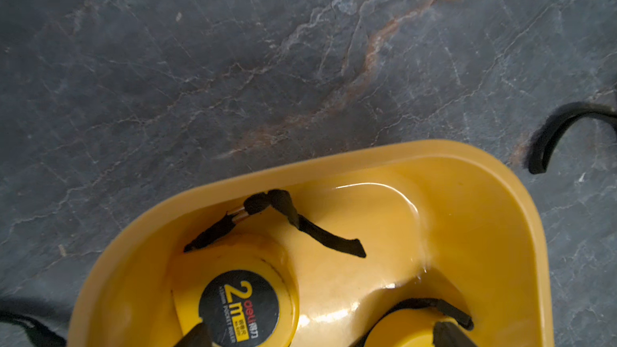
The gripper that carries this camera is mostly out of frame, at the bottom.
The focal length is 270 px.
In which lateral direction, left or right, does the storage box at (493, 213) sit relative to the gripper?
right
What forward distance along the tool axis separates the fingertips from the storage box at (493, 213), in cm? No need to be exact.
3 cm
